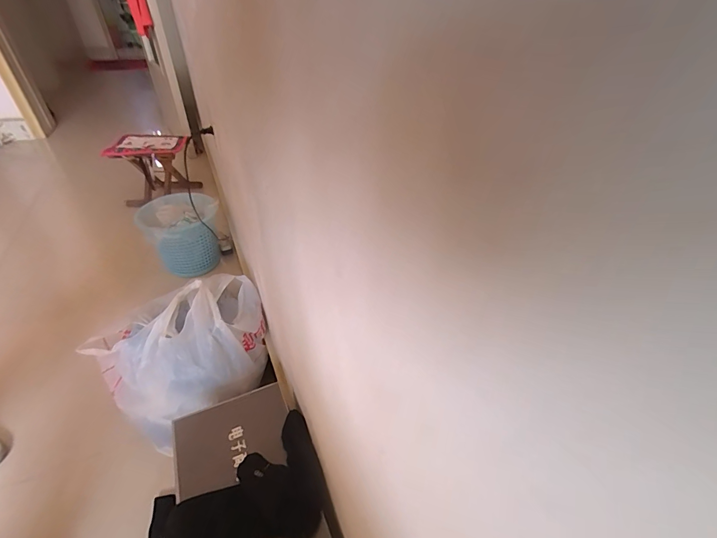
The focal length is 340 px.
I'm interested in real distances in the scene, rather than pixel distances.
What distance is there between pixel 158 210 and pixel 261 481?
1002 mm

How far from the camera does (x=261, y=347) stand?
0.841 m

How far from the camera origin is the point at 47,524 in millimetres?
757

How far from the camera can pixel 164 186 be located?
66.22 inches

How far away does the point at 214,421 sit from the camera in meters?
0.603

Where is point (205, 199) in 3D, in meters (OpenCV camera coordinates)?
(-0.542, -0.244, 1.207)

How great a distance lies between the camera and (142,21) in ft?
5.397

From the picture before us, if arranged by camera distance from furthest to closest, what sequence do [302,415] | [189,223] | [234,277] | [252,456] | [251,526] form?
[189,223] > [234,277] > [302,415] > [252,456] > [251,526]

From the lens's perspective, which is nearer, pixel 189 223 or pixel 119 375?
pixel 119 375

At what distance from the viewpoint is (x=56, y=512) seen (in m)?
0.781

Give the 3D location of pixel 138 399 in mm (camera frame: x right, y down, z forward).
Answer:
(-479, 284, 742)

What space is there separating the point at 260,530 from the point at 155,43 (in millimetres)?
2146

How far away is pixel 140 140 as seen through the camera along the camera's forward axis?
1544 millimetres

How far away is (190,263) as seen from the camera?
118.2cm

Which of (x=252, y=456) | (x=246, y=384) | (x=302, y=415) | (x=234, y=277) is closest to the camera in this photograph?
(x=252, y=456)

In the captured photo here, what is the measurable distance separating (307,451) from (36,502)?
0.723 meters

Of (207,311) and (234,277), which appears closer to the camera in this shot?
(207,311)

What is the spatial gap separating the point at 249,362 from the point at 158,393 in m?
0.189

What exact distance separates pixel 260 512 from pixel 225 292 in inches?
20.97

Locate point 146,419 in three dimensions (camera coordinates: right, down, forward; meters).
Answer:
(-0.467, 0.331, 0.752)

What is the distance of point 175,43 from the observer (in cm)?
172.0

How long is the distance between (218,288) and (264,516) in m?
0.497
